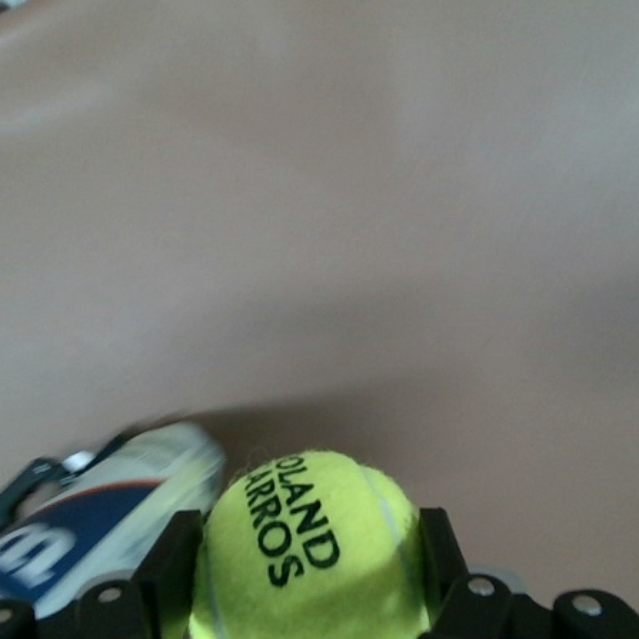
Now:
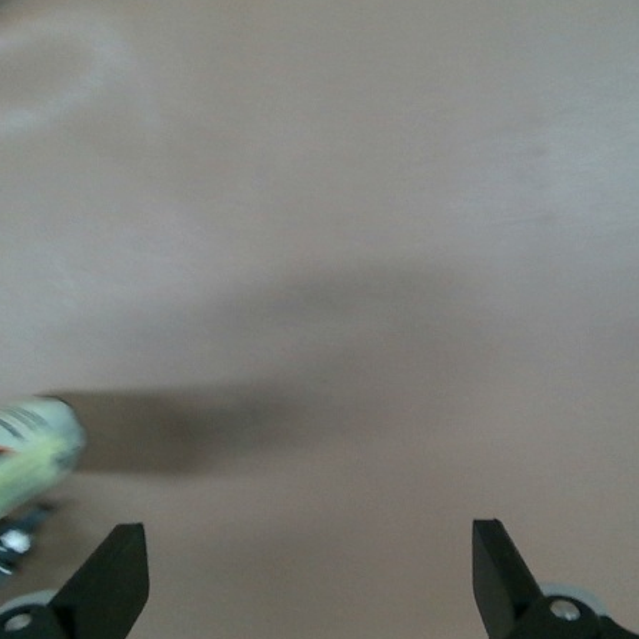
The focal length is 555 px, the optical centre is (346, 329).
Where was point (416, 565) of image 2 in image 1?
[635, 530]
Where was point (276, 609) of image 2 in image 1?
hidden
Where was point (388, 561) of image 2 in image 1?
[600, 531]
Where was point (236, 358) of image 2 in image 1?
[389, 324]
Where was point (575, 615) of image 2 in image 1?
on the gripper
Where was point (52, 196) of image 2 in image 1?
[145, 175]
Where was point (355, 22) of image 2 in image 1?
out of view
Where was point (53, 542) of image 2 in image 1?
hidden
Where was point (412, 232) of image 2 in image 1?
[585, 137]
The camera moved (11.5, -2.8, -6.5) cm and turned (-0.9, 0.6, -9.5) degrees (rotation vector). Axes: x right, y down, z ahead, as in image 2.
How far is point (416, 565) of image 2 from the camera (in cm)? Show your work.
In image 1: (635, 530)
Lens distortion: small
With the camera's turn undone = (635, 530) rotated by (0.9, -0.6, 9.5) degrees = (590, 563)
Parallax in x = 590 - 416 = 174 px
Pixels from centre = 590 - 346 = 244 px
Depth = (focal length · move right - pixels from centre · move ahead) / parallax = (555 · 11.5 - 244 · (-6.5)) / 174 = (6382.5 - (-1586)) / 174 = 7968.5 / 174 = 45.8 cm
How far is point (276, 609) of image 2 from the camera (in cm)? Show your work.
In image 1: hidden, so can't triangulate
Depth by eye ≈ 48.3 cm
